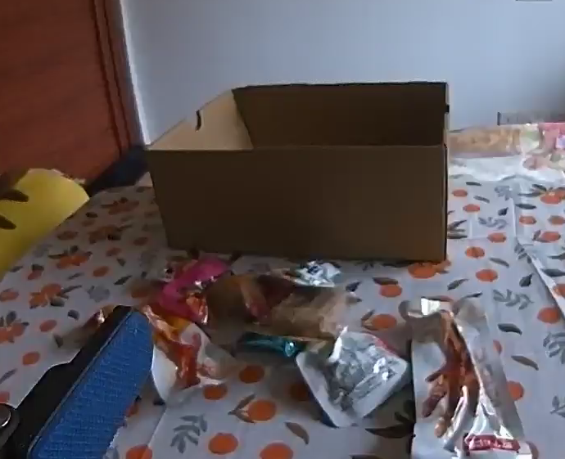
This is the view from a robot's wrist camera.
Prompt: The surface at <303, 100> farther than the surface at <347, 179> by? Answer in cm. Round it. Leave out the unit.
Response: 21

Prompt: Can you tell how far the small silver packet at <355, 374> is from the camera? Answer in cm. Round it. Leave out the unit.
Response: 34

Prompt: Which is further into the scene, the surface at <192, 21> or the long silver packet?
Response: surface at <192, 21>

Prompt: Find the depth of the box at <306, 190>. Answer in cm. Round it. Leave out the unit.
Response: 47

Prompt: So is the surface at <412, 151> further from the camera than 90 centimetres, would you say?
Response: no

